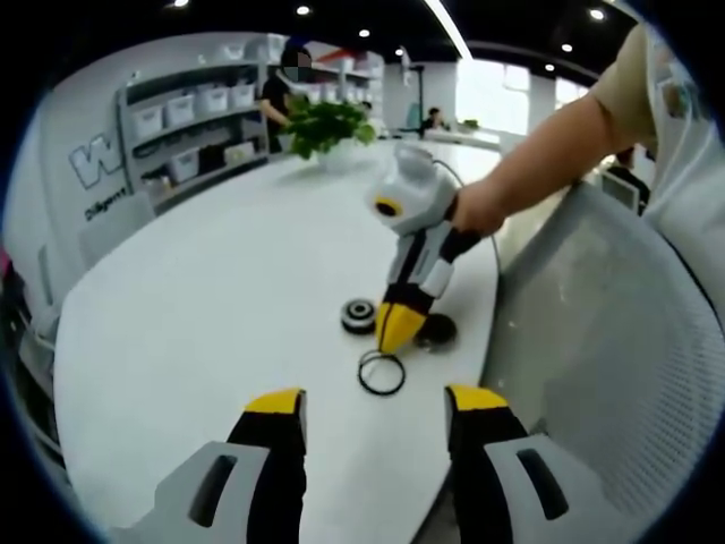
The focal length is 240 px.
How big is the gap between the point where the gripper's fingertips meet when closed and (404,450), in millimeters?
92

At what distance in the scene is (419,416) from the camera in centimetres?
17.9

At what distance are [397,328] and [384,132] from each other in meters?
2.216

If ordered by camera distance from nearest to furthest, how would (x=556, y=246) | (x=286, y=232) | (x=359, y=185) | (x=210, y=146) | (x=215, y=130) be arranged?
(x=556, y=246) → (x=286, y=232) → (x=359, y=185) → (x=210, y=146) → (x=215, y=130)

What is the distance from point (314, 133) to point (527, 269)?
750mm

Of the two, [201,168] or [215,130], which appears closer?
[201,168]

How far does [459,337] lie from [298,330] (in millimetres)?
178

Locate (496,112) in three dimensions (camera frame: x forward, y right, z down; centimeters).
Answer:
(345.2, 246.2, -325.2)

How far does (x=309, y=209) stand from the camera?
1.776ft

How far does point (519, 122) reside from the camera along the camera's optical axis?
3357 millimetres

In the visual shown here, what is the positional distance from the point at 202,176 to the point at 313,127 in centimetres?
158.7

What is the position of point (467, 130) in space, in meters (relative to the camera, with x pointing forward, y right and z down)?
(3.394, 1.662, -2.556)

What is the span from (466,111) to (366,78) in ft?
6.865

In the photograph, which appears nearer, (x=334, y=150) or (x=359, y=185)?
(x=359, y=185)

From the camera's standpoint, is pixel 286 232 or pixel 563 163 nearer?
pixel 563 163

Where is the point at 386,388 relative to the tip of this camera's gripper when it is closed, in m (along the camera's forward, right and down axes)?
(0.088, 0.010, 0.042)

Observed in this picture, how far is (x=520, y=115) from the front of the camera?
3.252 metres

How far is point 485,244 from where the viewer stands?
1.285 feet

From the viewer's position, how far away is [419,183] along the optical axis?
203mm

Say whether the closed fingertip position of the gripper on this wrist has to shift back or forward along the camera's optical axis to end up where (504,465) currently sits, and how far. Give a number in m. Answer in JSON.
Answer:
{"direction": "back", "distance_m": 0.071}

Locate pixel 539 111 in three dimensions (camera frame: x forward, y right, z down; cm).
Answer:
(301.5, 331.4, -327.9)

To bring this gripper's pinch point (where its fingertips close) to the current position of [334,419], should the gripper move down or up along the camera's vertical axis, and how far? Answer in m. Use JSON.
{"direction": "down", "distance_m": 0.063}

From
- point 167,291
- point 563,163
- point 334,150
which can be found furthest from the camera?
point 334,150

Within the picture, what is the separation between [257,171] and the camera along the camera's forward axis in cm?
103.0

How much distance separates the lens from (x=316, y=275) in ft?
1.102

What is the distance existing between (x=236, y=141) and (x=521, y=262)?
114.30 inches

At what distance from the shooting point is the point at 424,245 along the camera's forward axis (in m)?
0.226
